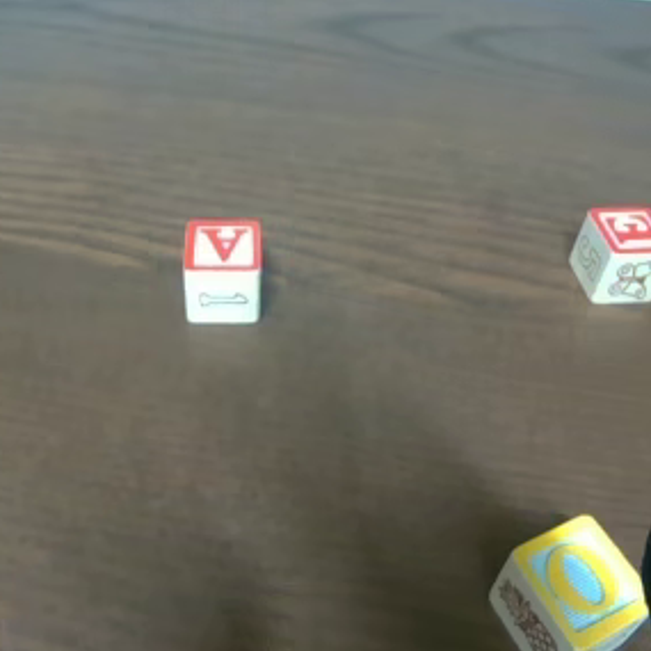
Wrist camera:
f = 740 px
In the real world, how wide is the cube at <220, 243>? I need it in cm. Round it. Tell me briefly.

Width-wise, the cube at <220, 243> comes in at 3 centimeters.

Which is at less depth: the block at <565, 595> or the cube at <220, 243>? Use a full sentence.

Of the block at <565, 595> and the cube at <220, 243>, the one in front from the camera's view is the block.

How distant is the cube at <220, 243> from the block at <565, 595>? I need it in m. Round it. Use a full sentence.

The real-world distance between the block at <565, 595> and the cube at <220, 243> is approximately 0.17 meters.

